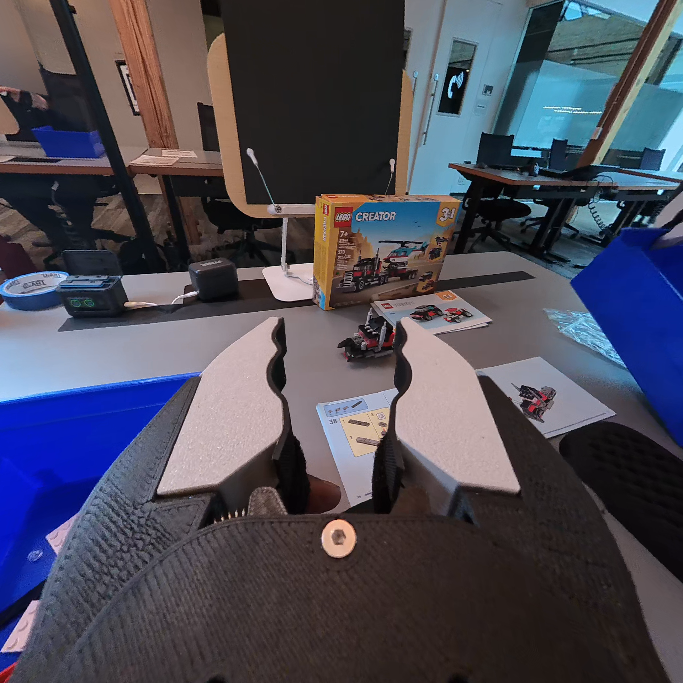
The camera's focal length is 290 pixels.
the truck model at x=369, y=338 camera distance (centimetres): 41.5
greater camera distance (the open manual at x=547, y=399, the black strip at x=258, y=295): black strip
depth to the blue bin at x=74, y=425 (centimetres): 23.4
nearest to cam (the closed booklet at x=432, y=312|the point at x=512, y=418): point at x=512, y=418
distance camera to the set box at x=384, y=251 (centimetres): 51.7
